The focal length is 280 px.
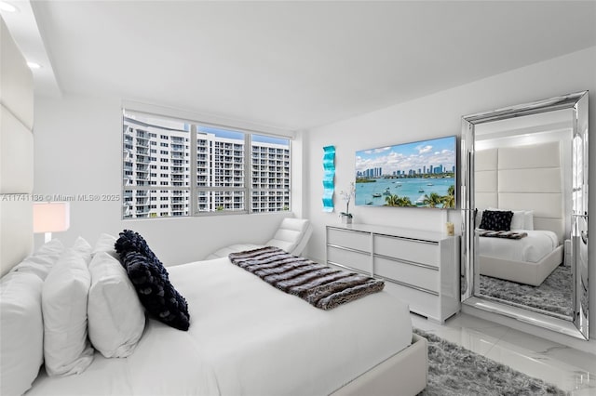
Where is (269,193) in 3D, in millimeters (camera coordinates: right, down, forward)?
(-544, -80, 5449)

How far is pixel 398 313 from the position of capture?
1815 millimetres

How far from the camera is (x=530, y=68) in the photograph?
105 inches

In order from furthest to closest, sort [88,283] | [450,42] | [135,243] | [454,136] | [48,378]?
[454,136] → [450,42] → [135,243] → [88,283] → [48,378]

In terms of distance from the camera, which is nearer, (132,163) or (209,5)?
(209,5)

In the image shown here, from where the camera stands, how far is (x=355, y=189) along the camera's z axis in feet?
14.5

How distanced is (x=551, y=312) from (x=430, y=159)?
6.10 ft

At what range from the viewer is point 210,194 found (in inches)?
185

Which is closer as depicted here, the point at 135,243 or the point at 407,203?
the point at 135,243

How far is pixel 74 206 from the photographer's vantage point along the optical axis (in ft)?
11.2

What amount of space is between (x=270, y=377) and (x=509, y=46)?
2966mm

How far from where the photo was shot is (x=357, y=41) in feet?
7.49

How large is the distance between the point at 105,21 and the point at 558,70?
372 cm

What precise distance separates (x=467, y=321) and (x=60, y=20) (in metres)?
4.39

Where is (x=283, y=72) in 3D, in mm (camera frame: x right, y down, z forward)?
(-144, -1260, 2840)

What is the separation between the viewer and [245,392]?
1152 mm

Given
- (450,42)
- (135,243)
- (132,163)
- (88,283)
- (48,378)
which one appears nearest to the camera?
(48,378)

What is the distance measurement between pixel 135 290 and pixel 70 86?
304 centimetres

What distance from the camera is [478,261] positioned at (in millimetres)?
3062

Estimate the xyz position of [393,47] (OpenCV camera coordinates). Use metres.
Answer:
(0.80, -1.26, 2.38)

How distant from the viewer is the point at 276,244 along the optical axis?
4738mm

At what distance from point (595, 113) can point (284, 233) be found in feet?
12.8
